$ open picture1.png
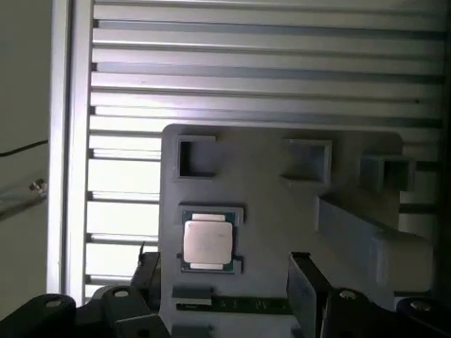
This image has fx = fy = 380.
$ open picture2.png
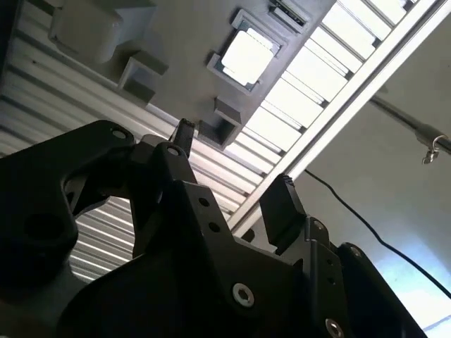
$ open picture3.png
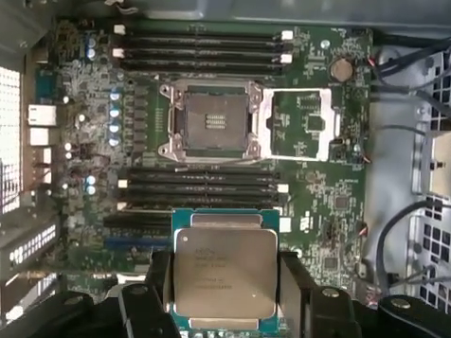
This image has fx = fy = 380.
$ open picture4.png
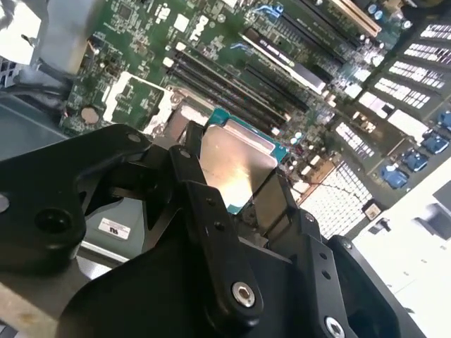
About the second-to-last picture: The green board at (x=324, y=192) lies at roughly 0.36 m from the camera.
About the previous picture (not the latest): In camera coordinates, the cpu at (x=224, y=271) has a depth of 0.16 m.
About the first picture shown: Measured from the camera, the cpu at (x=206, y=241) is 0.33 m away.
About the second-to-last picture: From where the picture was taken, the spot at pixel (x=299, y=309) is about 0.12 m away.
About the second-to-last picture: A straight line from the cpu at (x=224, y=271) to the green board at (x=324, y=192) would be 0.23 m long.
